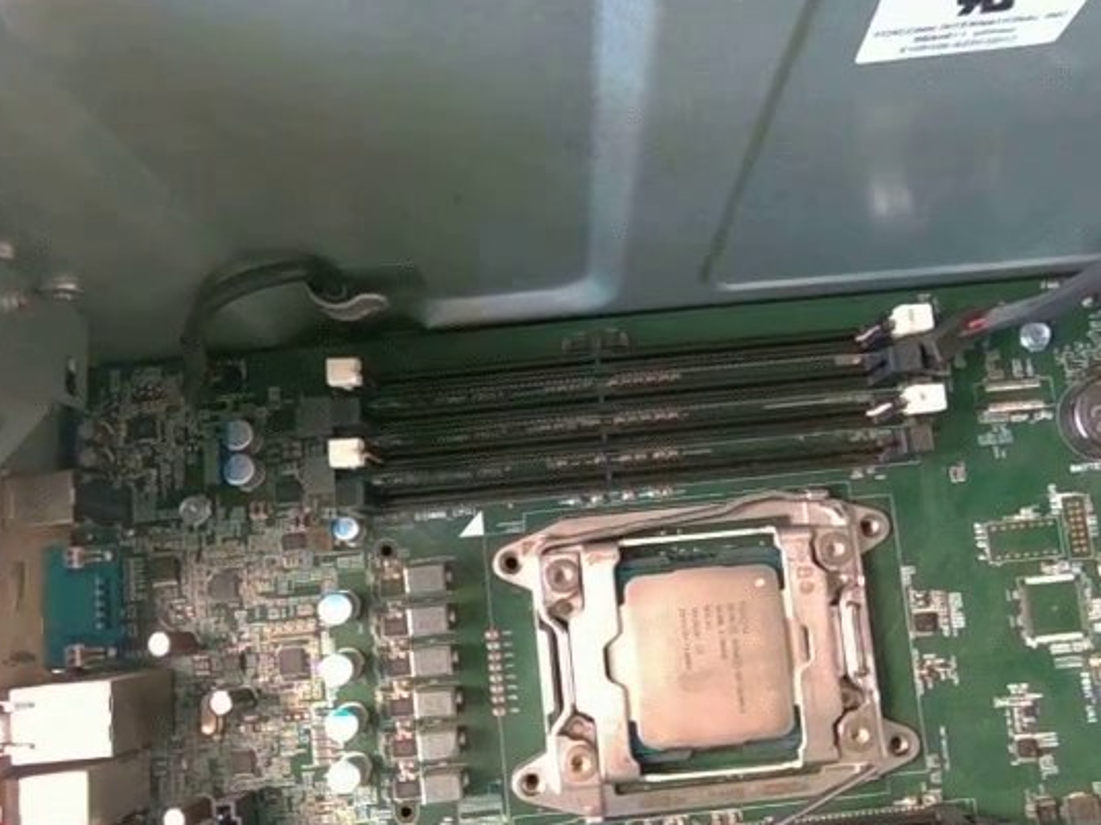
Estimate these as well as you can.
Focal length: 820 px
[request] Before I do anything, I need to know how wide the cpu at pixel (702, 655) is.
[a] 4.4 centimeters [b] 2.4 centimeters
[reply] a
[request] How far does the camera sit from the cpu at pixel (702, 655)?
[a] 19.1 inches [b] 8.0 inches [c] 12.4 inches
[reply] b
